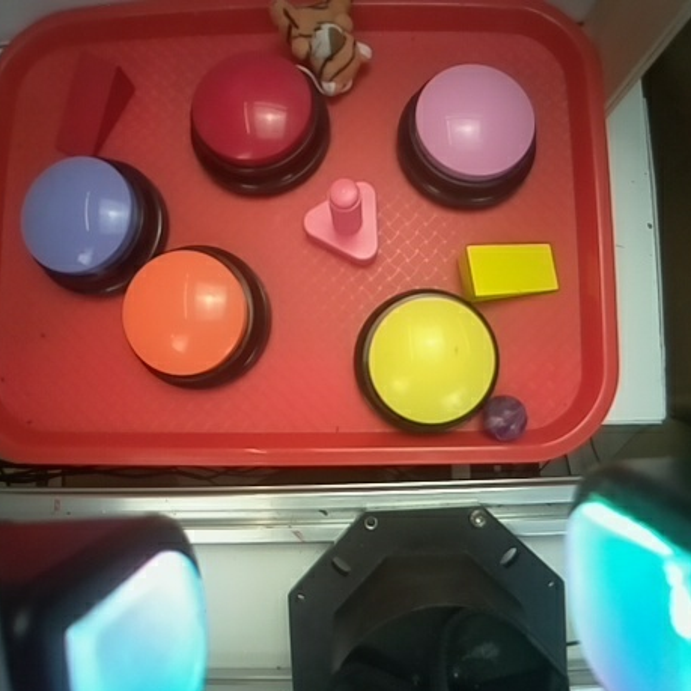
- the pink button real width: 73 millimetres
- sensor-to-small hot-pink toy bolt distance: 269 millimetres
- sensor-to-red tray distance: 296 millimetres
